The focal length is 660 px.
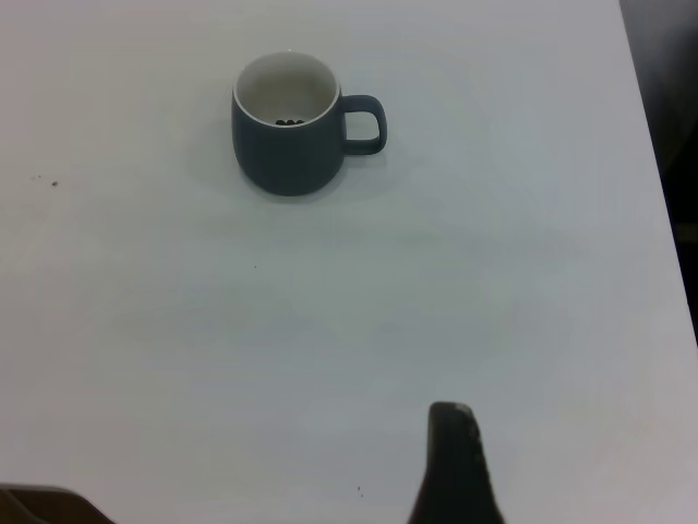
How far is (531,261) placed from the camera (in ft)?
1.75

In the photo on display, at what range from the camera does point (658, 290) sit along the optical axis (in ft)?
1.71

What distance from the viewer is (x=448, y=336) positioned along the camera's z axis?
0.50 m

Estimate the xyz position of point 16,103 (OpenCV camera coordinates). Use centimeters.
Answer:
(-29.1, -14.7, 59.8)

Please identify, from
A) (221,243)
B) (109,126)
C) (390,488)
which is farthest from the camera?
(109,126)

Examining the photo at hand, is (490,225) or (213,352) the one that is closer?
(213,352)

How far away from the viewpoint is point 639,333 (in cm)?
50.4

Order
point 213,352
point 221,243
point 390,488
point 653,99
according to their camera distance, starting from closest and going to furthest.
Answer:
point 390,488
point 213,352
point 221,243
point 653,99

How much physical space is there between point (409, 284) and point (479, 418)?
0.12m

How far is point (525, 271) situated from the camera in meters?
0.53

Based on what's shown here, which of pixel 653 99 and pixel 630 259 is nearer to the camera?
pixel 630 259

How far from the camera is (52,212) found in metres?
0.55

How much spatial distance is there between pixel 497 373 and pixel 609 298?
0.366 ft

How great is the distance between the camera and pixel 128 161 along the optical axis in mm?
570

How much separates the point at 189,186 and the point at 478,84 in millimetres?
281

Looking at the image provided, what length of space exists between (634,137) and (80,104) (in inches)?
19.45

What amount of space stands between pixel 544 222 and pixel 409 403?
195 mm

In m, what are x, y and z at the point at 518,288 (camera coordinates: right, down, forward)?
(0.137, 0.017, 0.521)

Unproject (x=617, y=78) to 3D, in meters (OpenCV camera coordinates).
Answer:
(0.257, -0.177, 0.626)

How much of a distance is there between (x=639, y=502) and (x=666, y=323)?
0.14 metres

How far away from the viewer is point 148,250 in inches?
20.88

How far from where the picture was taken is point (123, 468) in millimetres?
451
